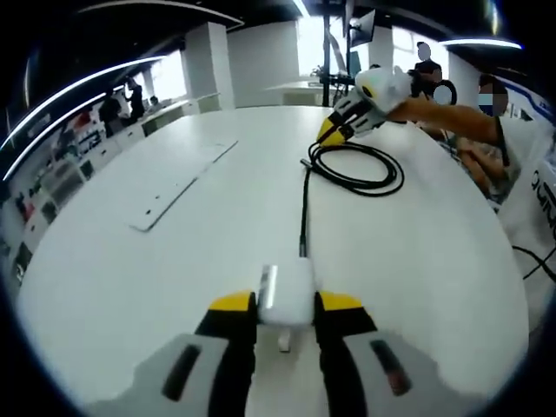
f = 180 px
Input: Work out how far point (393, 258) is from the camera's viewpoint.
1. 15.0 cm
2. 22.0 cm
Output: 1
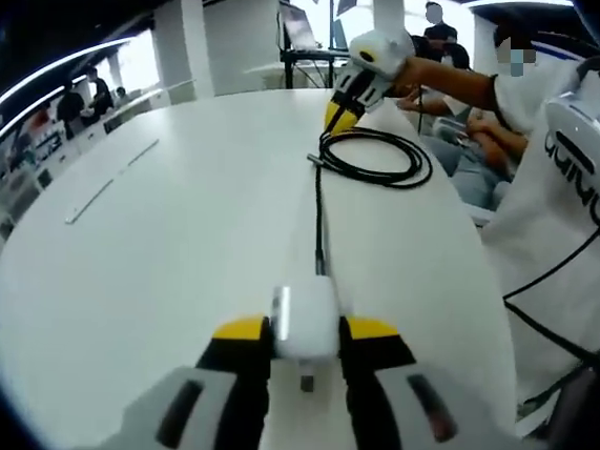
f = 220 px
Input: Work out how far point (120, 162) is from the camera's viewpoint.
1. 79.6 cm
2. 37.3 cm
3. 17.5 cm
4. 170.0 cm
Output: 2
